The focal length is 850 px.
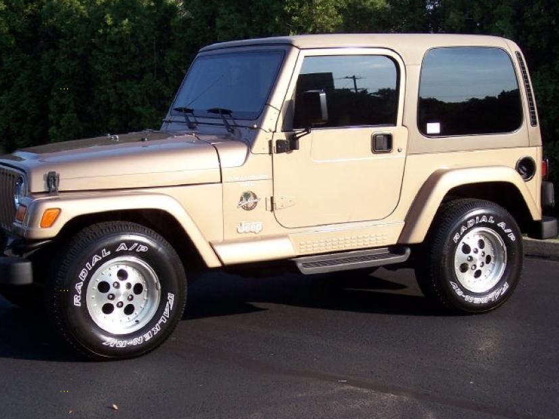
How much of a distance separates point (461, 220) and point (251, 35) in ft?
23.2

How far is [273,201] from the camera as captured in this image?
19.5ft

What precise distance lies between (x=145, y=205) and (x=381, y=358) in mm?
1845

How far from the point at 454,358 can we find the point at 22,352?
2.91m

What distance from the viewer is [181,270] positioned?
5.70 metres

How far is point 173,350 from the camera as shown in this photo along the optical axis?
5.82 m

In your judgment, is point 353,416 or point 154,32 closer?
point 353,416

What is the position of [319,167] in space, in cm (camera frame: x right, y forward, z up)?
(29, 608, 30)

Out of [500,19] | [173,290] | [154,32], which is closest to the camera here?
[173,290]

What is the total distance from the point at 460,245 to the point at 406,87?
1286mm

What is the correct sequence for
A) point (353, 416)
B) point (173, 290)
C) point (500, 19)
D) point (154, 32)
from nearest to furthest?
1. point (353, 416)
2. point (173, 290)
3. point (500, 19)
4. point (154, 32)

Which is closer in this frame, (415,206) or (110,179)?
(110,179)

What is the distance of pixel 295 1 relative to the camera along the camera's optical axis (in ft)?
40.0

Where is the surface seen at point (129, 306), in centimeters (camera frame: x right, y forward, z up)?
(-99, 560, -64)

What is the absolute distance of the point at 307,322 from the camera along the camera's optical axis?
6.51 m

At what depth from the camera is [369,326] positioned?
6.39 meters

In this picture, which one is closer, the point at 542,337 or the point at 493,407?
the point at 493,407

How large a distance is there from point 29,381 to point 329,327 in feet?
7.35

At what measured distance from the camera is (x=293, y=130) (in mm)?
5983

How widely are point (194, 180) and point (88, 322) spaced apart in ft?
3.78

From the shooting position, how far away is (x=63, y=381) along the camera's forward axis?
520 cm

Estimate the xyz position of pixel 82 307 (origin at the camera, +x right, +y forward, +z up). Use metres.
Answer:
(-1.25, 5.38, -0.62)

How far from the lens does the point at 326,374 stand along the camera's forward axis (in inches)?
209
